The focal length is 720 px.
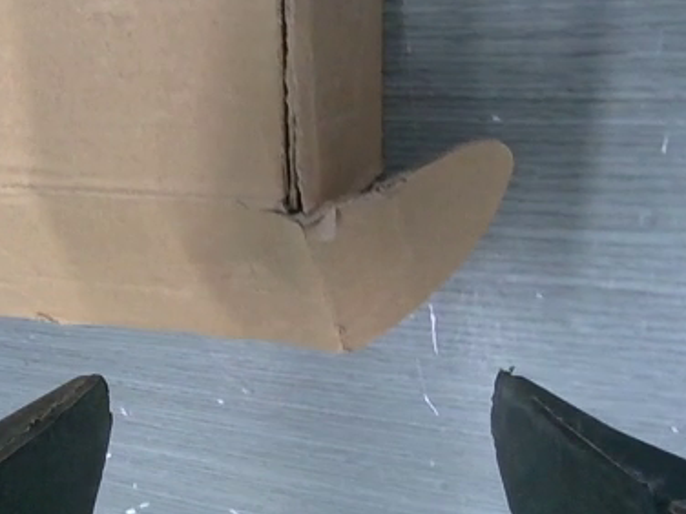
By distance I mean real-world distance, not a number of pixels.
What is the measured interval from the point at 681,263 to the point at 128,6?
0.154 m

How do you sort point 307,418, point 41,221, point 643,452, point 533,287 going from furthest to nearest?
1. point 307,418
2. point 533,287
3. point 41,221
4. point 643,452

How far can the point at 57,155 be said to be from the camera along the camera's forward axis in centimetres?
17.1

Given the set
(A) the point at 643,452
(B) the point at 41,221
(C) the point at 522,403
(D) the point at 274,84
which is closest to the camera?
(A) the point at 643,452

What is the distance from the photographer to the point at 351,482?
25.2 centimetres

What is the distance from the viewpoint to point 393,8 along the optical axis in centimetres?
20.1

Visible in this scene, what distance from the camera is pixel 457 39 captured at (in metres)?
0.198

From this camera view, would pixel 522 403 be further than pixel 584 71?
No

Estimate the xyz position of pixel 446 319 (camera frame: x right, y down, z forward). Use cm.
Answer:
(3.2, 2.0, 22.3)

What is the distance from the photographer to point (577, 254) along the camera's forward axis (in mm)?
205

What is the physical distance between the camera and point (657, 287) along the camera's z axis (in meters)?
0.201

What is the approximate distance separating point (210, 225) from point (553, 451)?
9.2 cm

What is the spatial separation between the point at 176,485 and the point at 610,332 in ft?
0.569

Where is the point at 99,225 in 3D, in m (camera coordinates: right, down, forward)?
(-0.061, -0.008, 0.176)

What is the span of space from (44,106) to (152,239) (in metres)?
0.040

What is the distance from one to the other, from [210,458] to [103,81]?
0.518 ft

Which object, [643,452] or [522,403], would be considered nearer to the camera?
[643,452]

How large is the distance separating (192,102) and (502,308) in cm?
11.2

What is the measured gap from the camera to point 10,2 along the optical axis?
0.163 metres

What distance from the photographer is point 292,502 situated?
0.262 metres

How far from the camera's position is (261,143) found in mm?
154

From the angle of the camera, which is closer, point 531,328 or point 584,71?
point 584,71

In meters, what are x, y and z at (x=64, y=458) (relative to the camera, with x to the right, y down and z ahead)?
(-0.048, 0.035, 0.118)
